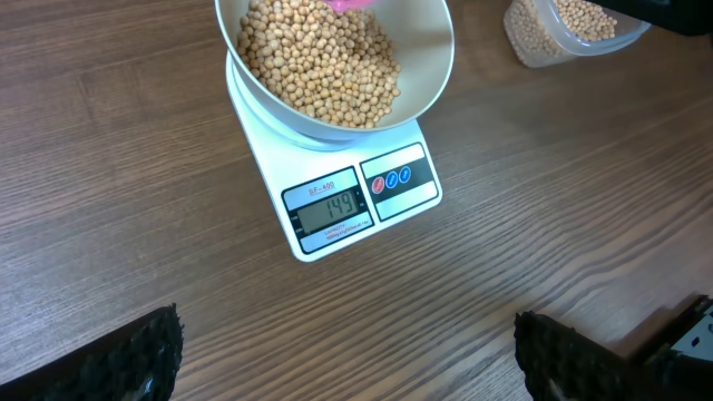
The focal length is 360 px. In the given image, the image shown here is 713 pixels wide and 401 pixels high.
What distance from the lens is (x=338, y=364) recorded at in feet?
0.983

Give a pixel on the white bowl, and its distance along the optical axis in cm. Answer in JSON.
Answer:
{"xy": [428, 77], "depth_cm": 27.7}

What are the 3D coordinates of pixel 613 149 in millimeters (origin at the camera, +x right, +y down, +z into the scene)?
(327, -66, 458)

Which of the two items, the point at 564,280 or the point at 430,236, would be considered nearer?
the point at 430,236

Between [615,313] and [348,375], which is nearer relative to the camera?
[348,375]

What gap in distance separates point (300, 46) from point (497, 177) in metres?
0.243

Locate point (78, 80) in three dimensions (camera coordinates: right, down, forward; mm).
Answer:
(-213, -92, 273)

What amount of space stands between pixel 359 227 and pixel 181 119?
0.171 m

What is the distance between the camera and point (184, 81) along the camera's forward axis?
0.299 meters

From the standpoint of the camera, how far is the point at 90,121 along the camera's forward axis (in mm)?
271

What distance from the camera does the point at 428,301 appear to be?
0.337 m

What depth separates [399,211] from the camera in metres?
0.326

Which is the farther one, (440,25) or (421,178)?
(421,178)

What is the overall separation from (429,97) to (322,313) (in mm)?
192

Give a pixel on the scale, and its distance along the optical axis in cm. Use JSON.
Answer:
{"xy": [386, 206], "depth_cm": 32.1}

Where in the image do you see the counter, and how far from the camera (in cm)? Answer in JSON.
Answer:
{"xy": [111, 167], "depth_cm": 27.0}

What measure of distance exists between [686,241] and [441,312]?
38.5cm

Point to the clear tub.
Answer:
(557, 32)

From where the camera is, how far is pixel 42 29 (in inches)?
10.70

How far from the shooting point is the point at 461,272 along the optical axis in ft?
1.160

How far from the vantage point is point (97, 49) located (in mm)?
282
